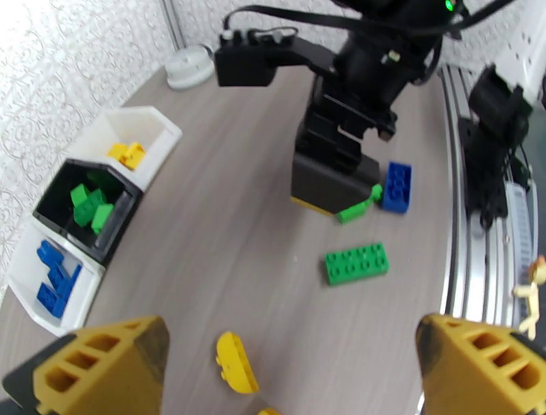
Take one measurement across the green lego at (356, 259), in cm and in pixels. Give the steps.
Real size ≈ 3.2 cm
Opposite edges: (354, 248), (360, 279)
Size in pixels = √((360 − 354)² + (279 − 248)²) = 32 px
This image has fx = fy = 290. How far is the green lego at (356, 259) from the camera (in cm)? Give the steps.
Depth = focal length × real size ÷ size in pixels = 290 × 3.2 ÷ 32 = 29.0 cm
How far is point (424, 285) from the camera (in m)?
0.273
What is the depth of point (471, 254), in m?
0.282
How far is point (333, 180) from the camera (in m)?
0.184
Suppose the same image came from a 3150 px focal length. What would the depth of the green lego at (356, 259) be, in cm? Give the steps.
Depth = focal length × real size ÷ size in pixels = 3150 × 3.2 ÷ 32 = 315.0 cm
